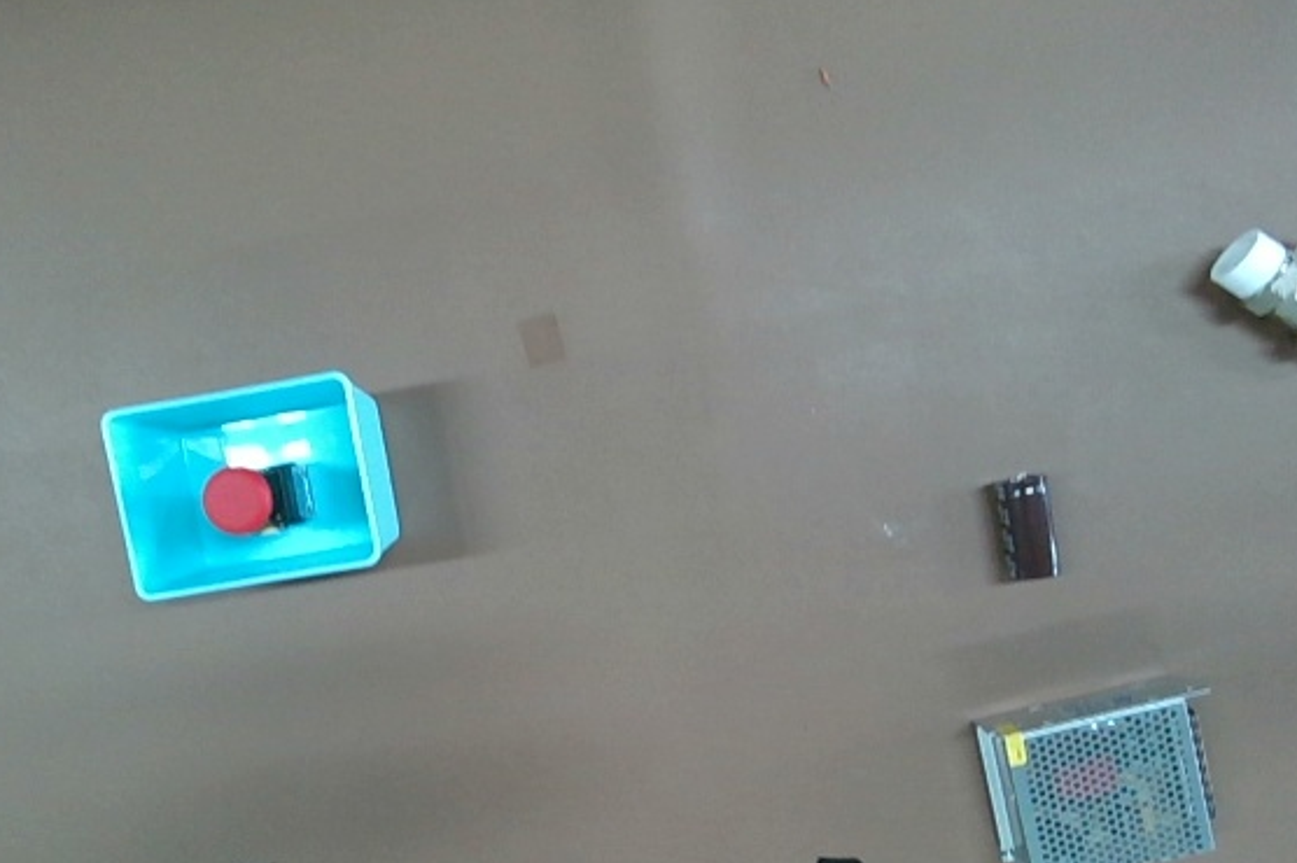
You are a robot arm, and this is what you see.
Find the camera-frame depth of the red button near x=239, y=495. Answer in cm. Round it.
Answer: approx. 50 centimeters
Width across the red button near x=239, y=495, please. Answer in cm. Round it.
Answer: approx. 4 centimeters
